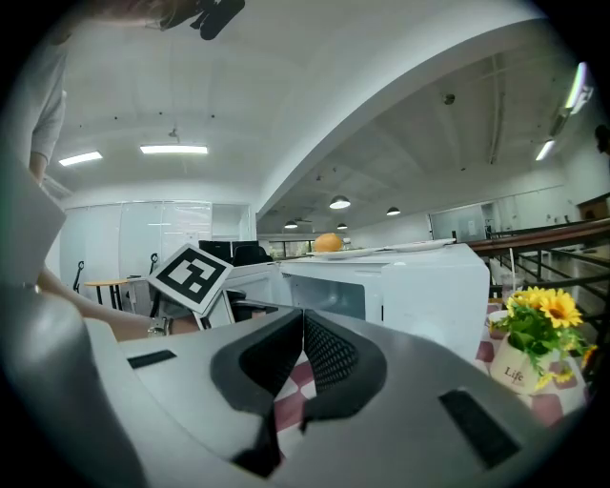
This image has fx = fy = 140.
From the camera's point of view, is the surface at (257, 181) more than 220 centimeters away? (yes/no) yes
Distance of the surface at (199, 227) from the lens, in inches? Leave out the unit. 113.5
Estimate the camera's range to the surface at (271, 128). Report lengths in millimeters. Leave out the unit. 2484
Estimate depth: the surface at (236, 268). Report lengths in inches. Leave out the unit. 12.0
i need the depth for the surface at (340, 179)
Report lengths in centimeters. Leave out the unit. 398.0
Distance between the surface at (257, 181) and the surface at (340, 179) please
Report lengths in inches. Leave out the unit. 92.6
